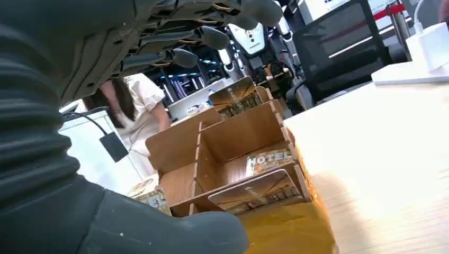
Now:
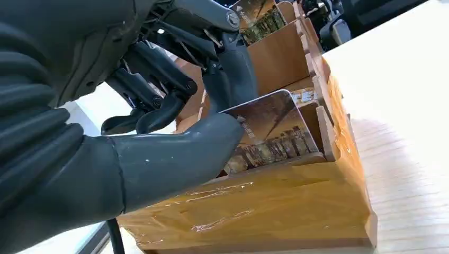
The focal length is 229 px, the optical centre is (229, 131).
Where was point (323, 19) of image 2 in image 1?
[288, 82]
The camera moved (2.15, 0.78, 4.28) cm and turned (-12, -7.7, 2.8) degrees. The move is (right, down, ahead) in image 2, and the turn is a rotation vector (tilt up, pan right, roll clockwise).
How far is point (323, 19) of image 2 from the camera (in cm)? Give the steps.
In image 1: (288, 82)
Lens distortion: small
Corrected for the turn = (288, 82) rotated by (12, 7.7, -2.8) degrees = (324, 21)
Disparity in y = 21 - 19 = 2 px, too small to triangulate
Depth by eye: about 231.7 cm
